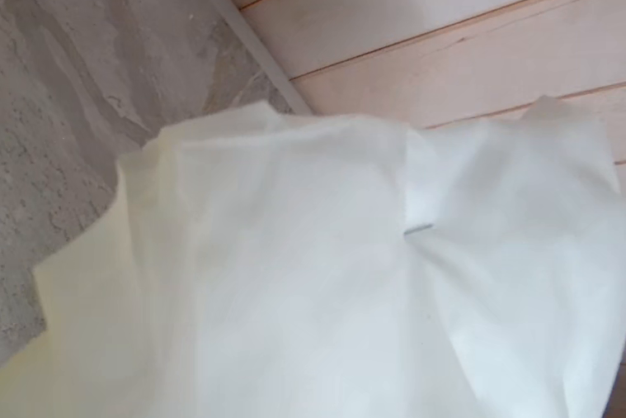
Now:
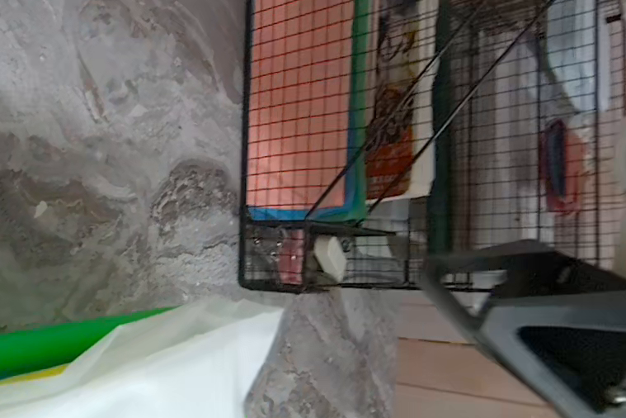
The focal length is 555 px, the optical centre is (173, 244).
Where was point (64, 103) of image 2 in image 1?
out of view
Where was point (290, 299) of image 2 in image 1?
out of view
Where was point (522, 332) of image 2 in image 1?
out of view
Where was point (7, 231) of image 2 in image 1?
out of view
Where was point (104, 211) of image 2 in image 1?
out of view
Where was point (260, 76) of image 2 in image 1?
out of view
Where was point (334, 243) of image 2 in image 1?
out of view
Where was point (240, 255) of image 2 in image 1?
out of view
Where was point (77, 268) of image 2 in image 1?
out of view
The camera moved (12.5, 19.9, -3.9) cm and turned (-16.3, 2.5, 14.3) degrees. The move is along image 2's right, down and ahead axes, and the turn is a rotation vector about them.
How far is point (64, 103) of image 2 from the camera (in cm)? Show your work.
In image 1: out of view, so can't triangulate
Depth by eye: about 38.0 cm
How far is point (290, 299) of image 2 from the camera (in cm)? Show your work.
In image 1: out of view, so can't triangulate
Depth by eye: about 58.2 cm
